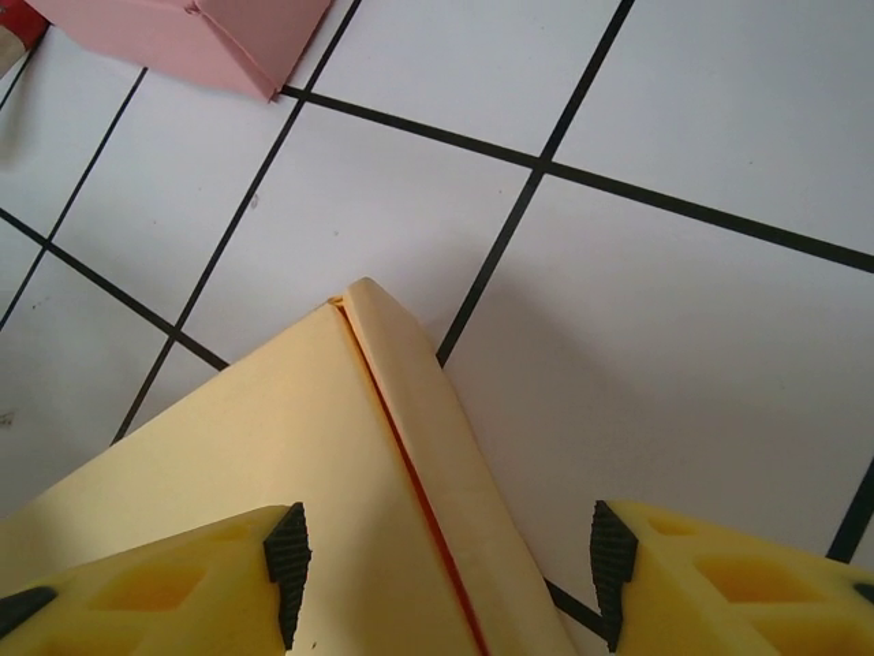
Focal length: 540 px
Q: What horizontal-and-vertical displacement aligns the gripper with the paper box at (342, 420)? Round it.
A: 2 cm left / 1 cm up
Q: What horizontal-and-vertical displacement aligns the gripper with the pink box at (241, 47)? Round it.
A: 7 cm left / 8 cm up
Q: How far forward must the end effector still travel before its fingertips draw level with the paper box at (342, 420)? Round it.
A: 2 cm
Q: What's the along-axis gap between the gripper tips and the pink box at (241, 47)? Round it.
A: 14 cm
